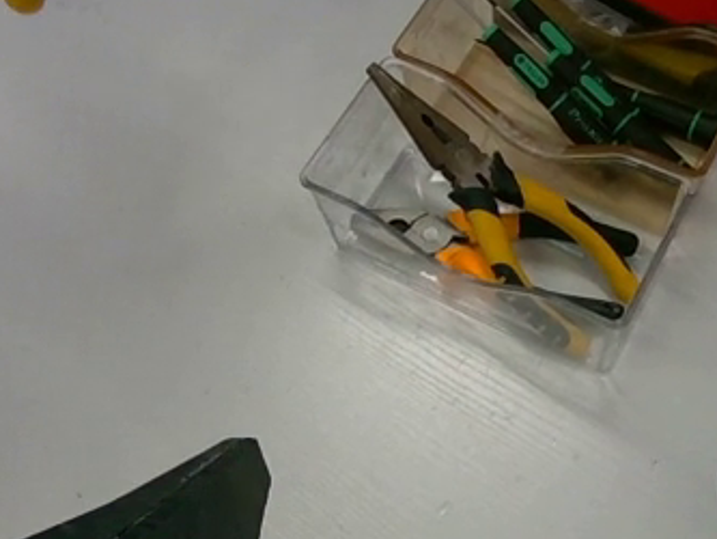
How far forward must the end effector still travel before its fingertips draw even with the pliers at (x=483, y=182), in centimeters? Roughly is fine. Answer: 23
